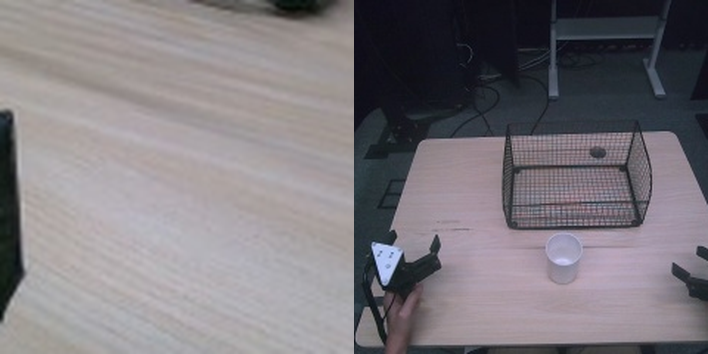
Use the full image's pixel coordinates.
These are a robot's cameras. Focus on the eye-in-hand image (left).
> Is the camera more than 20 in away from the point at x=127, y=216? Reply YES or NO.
NO.
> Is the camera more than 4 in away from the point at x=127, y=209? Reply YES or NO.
YES.
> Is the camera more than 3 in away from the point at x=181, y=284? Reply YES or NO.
YES.
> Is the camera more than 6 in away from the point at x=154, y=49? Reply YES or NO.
YES.
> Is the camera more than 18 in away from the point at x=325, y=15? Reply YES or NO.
NO.
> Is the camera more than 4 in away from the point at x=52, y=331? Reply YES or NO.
YES.
